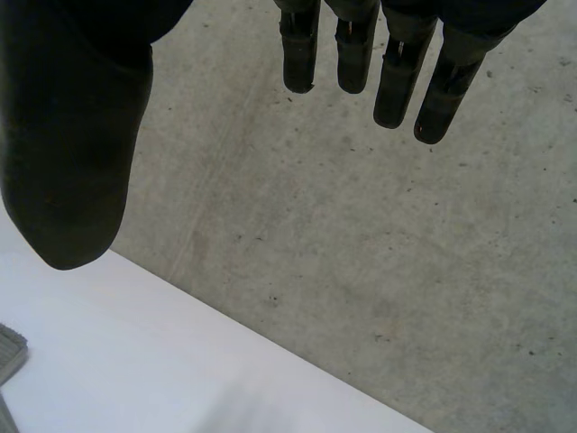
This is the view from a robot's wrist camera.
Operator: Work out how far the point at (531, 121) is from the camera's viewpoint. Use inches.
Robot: Approximately 22.5 in.
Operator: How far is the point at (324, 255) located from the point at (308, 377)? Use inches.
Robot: ~8.5 in
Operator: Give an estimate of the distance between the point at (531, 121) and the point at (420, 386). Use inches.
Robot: Close to 19.4 in.
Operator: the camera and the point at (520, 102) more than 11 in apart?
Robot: Yes
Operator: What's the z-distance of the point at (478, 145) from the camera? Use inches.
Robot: Around 23.3 in.
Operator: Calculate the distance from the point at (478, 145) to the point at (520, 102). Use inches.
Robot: Looks like 3.6 in.
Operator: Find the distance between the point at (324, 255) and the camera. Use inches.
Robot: Roughly 25.9 in.
